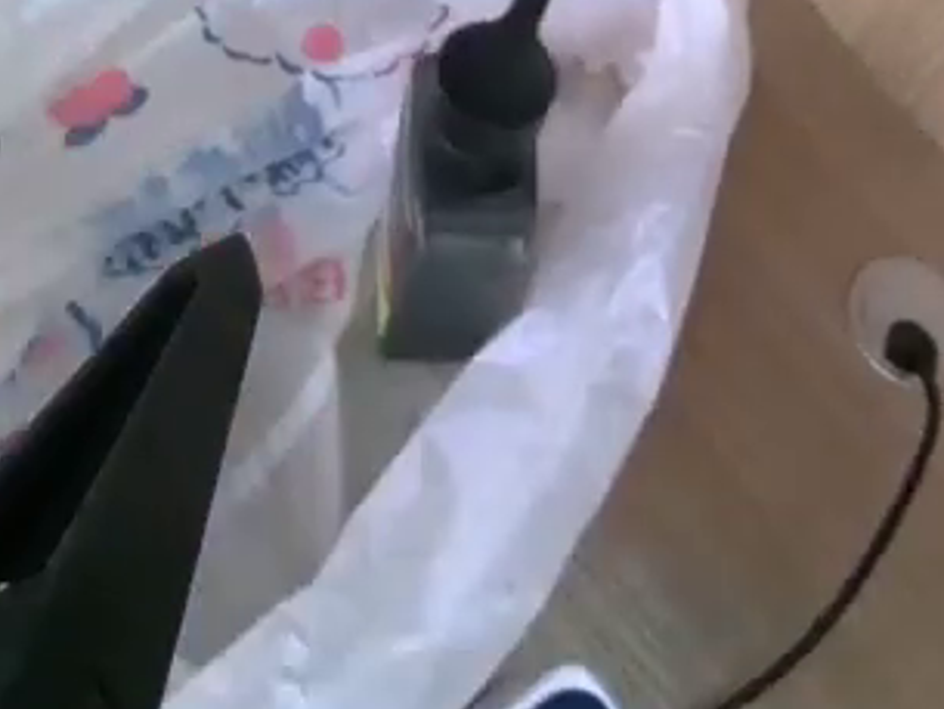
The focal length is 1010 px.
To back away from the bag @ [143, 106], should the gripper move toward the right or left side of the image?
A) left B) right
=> B) right
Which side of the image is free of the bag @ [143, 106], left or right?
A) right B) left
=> A) right
